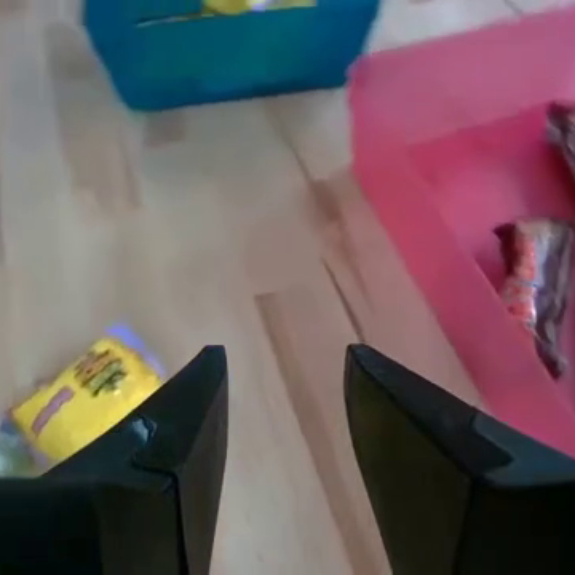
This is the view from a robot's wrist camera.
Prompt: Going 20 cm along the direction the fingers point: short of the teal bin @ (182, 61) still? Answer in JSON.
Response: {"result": true}

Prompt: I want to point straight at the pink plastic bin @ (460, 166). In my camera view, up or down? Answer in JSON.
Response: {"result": "up"}

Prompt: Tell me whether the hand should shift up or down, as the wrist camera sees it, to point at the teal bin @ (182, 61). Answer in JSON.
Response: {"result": "up"}

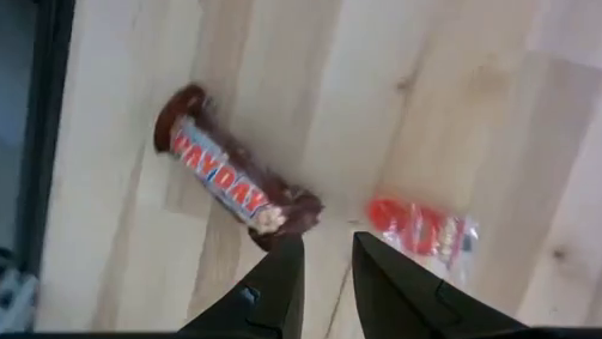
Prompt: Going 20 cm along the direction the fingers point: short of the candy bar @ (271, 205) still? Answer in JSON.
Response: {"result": false}

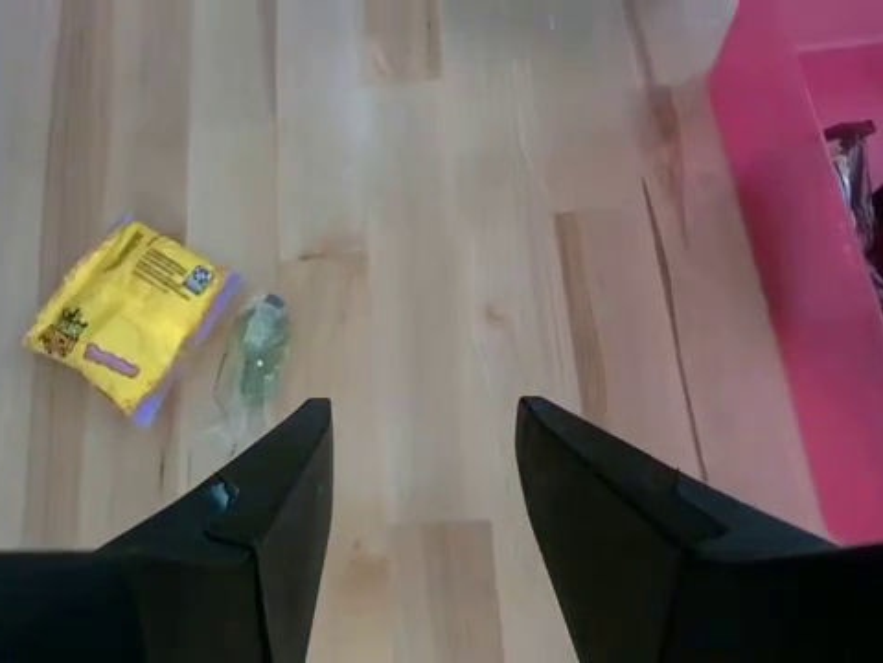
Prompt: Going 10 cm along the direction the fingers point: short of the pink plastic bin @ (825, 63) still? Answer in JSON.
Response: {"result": true}

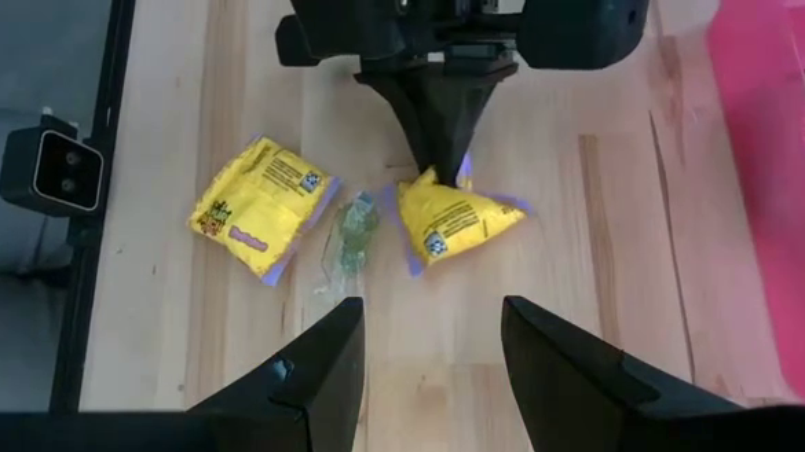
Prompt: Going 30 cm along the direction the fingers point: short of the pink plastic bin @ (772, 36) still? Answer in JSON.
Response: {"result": false}

